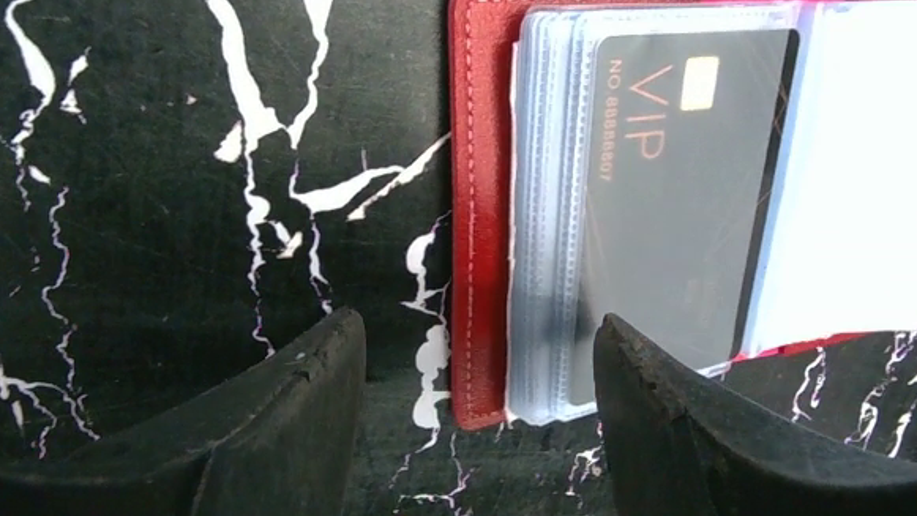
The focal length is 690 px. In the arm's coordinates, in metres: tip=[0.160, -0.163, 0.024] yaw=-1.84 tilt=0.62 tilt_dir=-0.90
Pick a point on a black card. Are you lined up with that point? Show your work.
Black card: at (682, 186)
Spot straight below the gripper: (464, 307)
Gap right in the picture ≈ 0.047 m
Gap up in the picture ≈ 0.026 m
Picture right, in the arm's axes = (cos(yaw), sin(yaw)) = (cos(-1.84), sin(-1.84)) = (-0.266, -0.964)
Picture up, in the arm's axes = (-sin(yaw), cos(yaw)) = (0.964, -0.266)
Move = gap right × picture right + gap up × picture up = 0.047 × (-0.266, -0.964) + 0.026 × (0.964, -0.266) = (0.013, -0.052) m
Target = tip + move = (0.160, -0.163) + (0.013, -0.052) = (0.173, -0.215) m
Length of the move = √(0.013² + (-0.052)²) = 0.054 m
Lined up (within 0.02 m)? 0.054 ≥ 0.02, so no
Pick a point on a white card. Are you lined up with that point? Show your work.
White card: at (878, 155)
Spot straight below the gripper: (464, 307)
Gap right in the picture ≈ 0.108 m
Gap up in the picture ≈ 0.028 m
Picture right, in the arm's axes = (cos(yaw), sin(yaw)) = (cos(-1.84), sin(-1.84)) = (-0.266, -0.964)
Picture up, in the arm's axes = (-sin(yaw), cos(yaw)) = (0.964, -0.266)
Move = gap right × picture right + gap up × picture up = 0.108 × (-0.266, -0.964) + 0.028 × (0.964, -0.266) = (-0.002, -0.112) m
Target = tip + move = (0.160, -0.163) + (-0.002, -0.112) = (0.158, -0.275) m
Length of the move = √((-0.002)² + (-0.112)²) = 0.112 m
Lined up (within 0.02 m)? 0.112 ≥ 0.02, so no
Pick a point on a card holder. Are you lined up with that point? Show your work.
Card holder: at (479, 169)
Spot straight below the gripper: (464, 307)
Gap right in the picture ≈ 0.004 m
Gap up in the picture ≈ 0.032 m
Picture right, in the arm's axes = (cos(yaw), sin(yaw)) = (cos(-1.84), sin(-1.84)) = (-0.266, -0.964)
Picture up, in the arm's axes = (-sin(yaw), cos(yaw)) = (0.964, -0.266)
Move = gap right × picture right + gap up × picture up = 0.004 × (-0.266, -0.964) + 0.032 × (0.964, -0.266) = (0.030, -0.012) m
Target = tip + move = (0.160, -0.163) + (0.030, -0.012) = (0.190, -0.175) m
Length of the move = √(0.030² + (-0.012)²) = 0.032 m
Lined up (within 0.02 m)? 0.032 ≥ 0.02, so no
